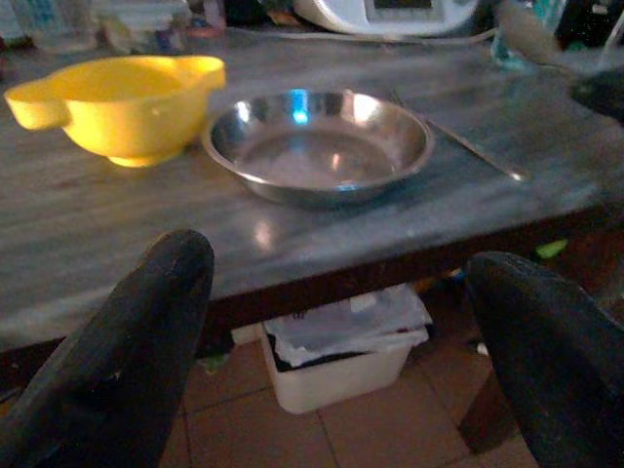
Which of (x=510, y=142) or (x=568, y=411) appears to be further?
(x=510, y=142)

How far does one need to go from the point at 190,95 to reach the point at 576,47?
2.489 ft

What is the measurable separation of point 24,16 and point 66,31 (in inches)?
1.74

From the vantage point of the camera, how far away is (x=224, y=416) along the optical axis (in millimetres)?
858

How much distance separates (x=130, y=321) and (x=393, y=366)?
33.22 inches

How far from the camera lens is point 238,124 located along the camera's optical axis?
0.964ft

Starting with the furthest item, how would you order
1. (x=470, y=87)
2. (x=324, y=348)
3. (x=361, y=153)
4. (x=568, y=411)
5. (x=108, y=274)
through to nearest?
(x=324, y=348), (x=470, y=87), (x=361, y=153), (x=108, y=274), (x=568, y=411)

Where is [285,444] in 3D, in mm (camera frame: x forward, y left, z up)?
(821, 59, -449)

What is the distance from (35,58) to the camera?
0.48 metres

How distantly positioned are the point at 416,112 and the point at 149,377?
0.36 meters

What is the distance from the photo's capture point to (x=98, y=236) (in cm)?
22.7

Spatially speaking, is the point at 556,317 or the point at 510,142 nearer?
the point at 556,317

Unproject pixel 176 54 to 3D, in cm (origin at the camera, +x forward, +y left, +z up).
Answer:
(51.0, 17.7, 22.8)

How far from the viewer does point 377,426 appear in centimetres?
85.4

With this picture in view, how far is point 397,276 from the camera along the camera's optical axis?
25.0 cm

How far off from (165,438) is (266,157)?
0.24 meters

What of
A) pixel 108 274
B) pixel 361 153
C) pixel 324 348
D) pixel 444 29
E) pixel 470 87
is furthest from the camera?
pixel 324 348

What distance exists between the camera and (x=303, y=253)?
223mm

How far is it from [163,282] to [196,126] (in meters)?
0.23

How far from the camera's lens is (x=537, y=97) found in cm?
43.1

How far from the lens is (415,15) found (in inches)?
22.70

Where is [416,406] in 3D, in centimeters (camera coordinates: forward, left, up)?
(89.1, -23.5, -40.0)

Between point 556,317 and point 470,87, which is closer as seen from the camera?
point 556,317
